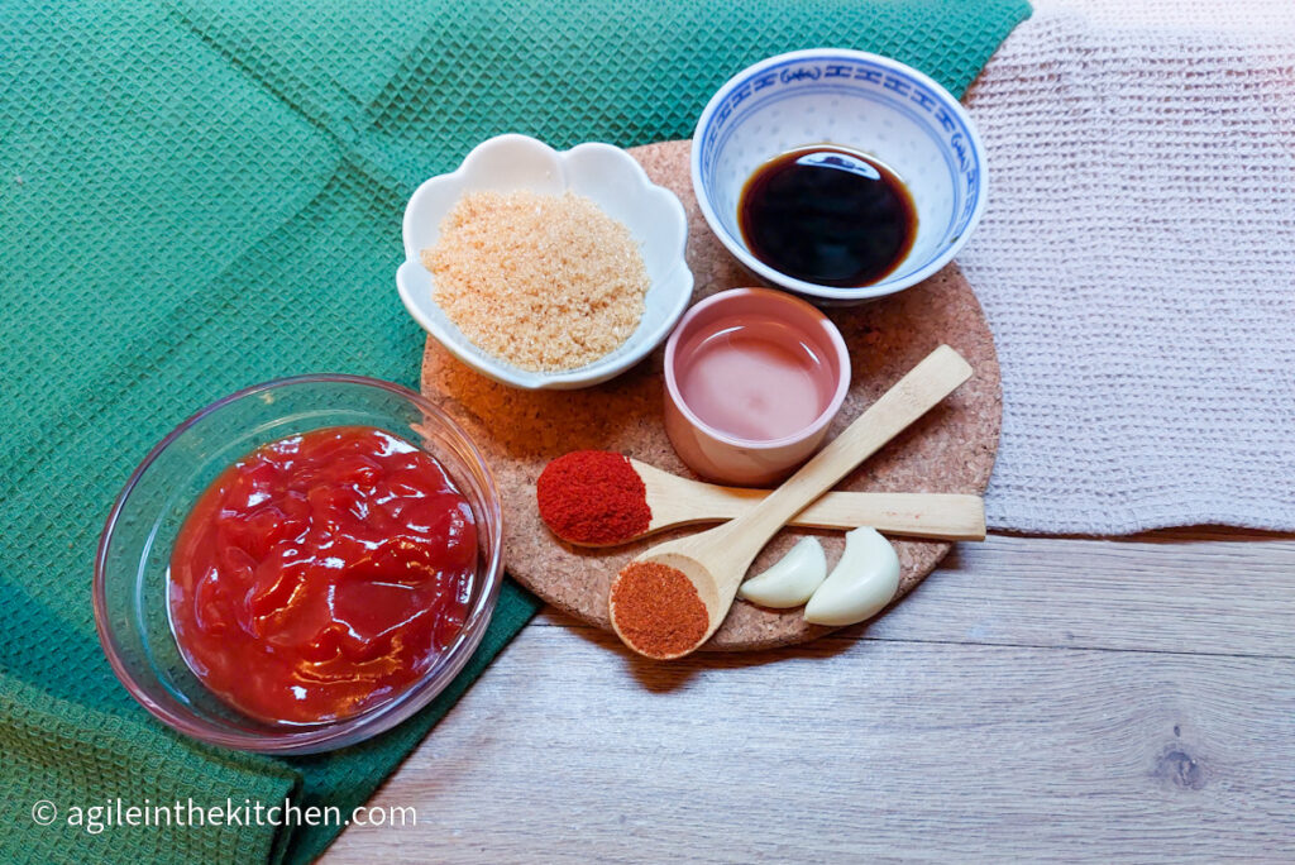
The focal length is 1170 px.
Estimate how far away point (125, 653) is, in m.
0.355
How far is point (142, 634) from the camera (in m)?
0.366
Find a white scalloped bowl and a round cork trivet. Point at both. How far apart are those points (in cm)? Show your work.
White scalloped bowl: at (554, 178), depth: about 40.9 cm
Round cork trivet: at (644, 433), depth: about 39.4 cm
Gap in the image plane: about 9.4 cm
Depth gap = 40.9 - 39.4 = 1.5 cm
Distance = sqrt(gap in the image plane^2 + depth gap^2) = sqrt(9.4^2 + 1.5^2) = 9.5 cm
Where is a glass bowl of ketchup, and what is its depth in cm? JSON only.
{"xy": [300, 565], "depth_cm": 34.2}
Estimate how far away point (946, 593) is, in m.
0.393
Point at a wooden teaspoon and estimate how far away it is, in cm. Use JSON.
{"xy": [722, 505], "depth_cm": 38.1}
